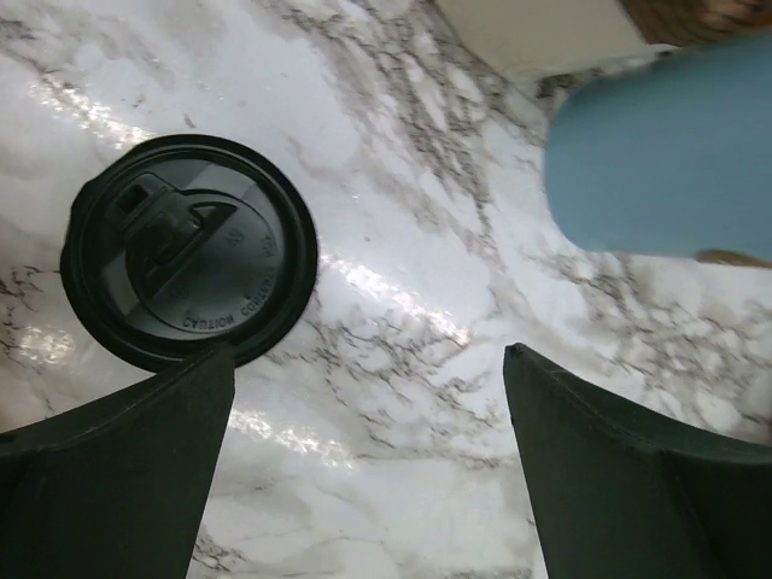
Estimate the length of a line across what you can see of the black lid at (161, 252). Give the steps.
Actual size ≈ 9.3 cm
Opposite edges: (61, 261), (315, 240)
Size in pixels = √((315 - 61)² + (261 - 240)²) = 255 px
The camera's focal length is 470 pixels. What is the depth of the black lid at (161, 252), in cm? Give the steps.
Distance = focal length · actual size / size in pixels = 470 · 9.3 / 255 = 17.1 cm
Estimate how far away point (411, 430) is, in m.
0.258
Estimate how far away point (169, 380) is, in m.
0.109
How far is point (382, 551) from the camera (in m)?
0.261
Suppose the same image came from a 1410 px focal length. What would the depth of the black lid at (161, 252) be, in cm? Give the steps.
Distance = focal length · actual size / size in pixels = 1410 · 9.3 / 255 = 51.4 cm
